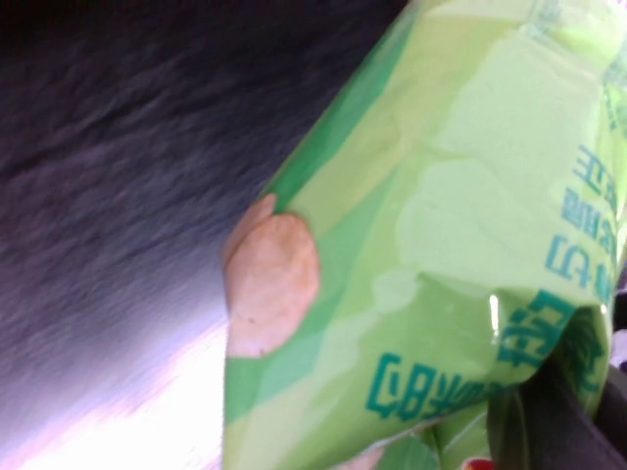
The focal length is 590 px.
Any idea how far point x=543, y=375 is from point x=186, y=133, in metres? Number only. 0.22
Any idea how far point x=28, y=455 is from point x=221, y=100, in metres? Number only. 0.18
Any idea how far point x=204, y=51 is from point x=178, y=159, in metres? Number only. 0.05
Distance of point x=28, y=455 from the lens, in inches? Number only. 10
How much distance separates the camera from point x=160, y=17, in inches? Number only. 10
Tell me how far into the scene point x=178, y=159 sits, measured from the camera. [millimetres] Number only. 275
